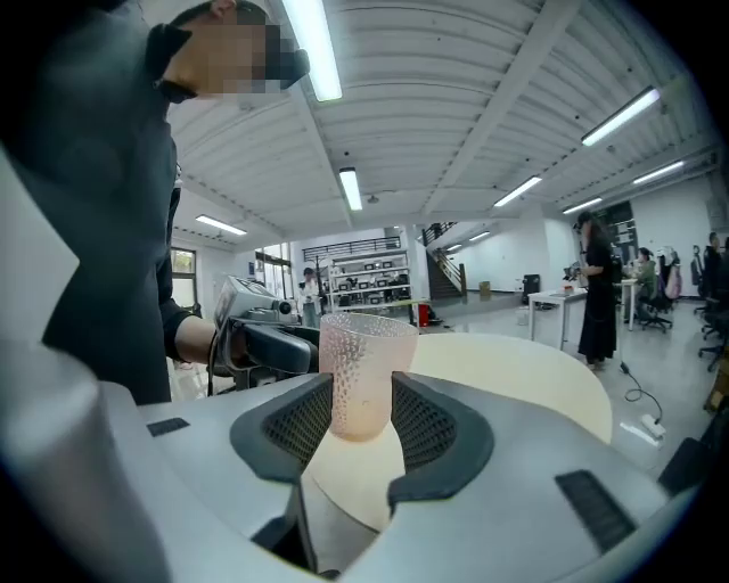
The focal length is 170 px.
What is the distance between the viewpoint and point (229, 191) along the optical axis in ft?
7.159

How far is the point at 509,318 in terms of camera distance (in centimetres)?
319.1

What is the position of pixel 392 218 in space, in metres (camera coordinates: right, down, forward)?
(0.815, -1.747, 4.304)

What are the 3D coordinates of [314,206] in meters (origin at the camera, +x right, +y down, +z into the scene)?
(-0.969, -1.630, 3.351)

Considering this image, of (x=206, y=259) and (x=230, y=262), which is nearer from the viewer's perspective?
(x=206, y=259)

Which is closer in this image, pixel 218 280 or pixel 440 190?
pixel 440 190

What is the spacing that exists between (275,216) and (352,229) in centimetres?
191.8

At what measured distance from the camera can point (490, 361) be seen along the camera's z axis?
0.540m

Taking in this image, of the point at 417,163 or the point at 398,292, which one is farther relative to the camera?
the point at 398,292

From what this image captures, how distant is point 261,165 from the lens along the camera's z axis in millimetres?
1872

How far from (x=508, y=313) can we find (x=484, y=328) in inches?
54.21

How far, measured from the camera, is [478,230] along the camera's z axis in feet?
15.688

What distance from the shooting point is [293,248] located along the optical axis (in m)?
5.125

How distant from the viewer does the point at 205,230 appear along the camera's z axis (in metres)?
3.134

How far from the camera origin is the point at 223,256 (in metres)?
4.048

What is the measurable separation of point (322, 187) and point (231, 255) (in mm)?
3619

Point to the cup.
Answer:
[362, 375]

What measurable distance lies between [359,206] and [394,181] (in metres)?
0.810
